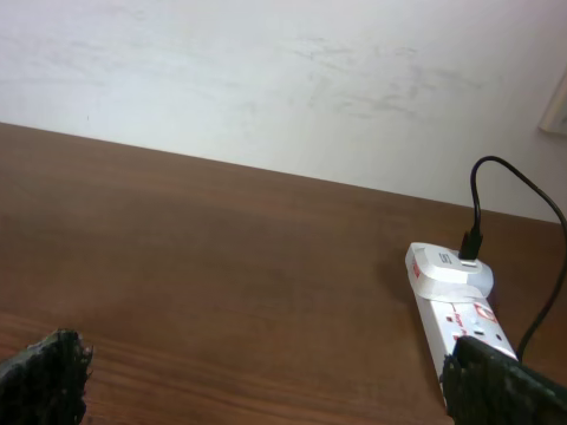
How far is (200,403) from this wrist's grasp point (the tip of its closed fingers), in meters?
0.196

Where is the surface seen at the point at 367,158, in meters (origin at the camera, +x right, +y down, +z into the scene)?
(0.135, -0.086, 0.621)

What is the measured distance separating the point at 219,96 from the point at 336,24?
199 mm

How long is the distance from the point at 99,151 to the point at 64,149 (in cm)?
5.1

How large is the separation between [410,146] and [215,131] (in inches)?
12.20

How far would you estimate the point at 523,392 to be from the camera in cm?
6.9

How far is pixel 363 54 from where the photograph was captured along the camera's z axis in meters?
0.552

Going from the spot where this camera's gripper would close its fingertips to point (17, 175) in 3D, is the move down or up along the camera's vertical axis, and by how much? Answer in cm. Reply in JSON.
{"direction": "up", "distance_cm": 8.3}

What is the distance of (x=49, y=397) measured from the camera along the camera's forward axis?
3.12 inches

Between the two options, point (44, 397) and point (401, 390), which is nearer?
point (44, 397)

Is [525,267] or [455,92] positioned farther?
[455,92]

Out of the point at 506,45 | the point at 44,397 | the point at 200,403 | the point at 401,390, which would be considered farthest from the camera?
the point at 506,45

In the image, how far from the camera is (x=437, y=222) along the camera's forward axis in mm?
566

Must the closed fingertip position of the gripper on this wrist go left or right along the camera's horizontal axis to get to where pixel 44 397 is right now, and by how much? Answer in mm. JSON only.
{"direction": "left", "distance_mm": 46}

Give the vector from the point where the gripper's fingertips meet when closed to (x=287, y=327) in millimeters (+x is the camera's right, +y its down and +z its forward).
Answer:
(7, 65, 238)

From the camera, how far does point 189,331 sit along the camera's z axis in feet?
1.018

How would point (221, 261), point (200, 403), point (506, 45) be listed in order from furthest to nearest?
point (506, 45)
point (221, 261)
point (200, 403)

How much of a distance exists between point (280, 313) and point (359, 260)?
0.453ft

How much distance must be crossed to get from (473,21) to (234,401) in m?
0.557

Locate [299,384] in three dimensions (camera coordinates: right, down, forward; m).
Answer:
(0.012, 0.128, 0.285)

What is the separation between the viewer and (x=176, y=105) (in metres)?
0.596

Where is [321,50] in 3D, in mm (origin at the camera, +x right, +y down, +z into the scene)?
(55, -233, 551)

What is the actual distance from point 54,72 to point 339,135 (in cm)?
45.8

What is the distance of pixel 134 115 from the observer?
1.990 feet

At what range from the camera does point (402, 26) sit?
534 millimetres

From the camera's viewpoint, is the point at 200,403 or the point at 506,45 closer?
the point at 200,403

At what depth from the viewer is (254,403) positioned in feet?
0.869
